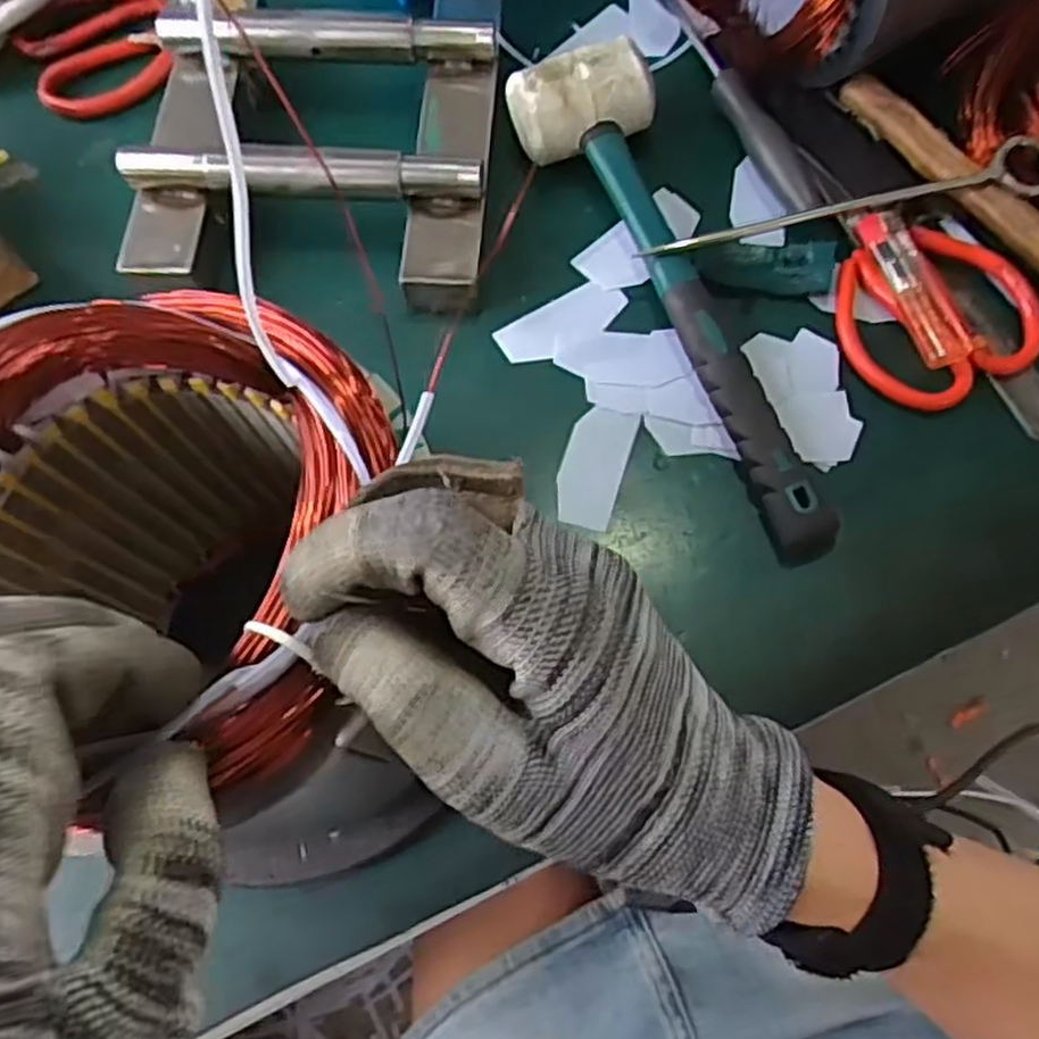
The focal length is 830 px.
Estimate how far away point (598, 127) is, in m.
0.377
